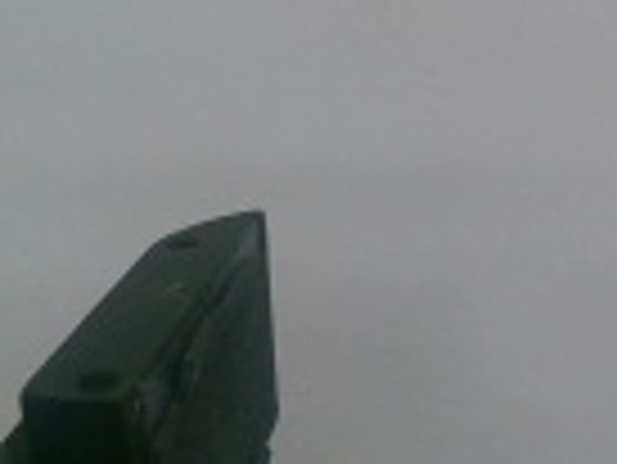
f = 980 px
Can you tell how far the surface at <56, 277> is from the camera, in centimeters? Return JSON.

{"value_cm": 17.4}

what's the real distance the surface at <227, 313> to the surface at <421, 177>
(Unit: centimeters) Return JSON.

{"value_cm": 10.6}

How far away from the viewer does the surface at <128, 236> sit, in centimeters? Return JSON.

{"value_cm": 18.0}

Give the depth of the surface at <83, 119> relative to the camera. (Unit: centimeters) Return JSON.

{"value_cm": 19.8}

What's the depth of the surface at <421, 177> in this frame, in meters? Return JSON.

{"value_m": 0.190}

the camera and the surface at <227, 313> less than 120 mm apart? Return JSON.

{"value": true}

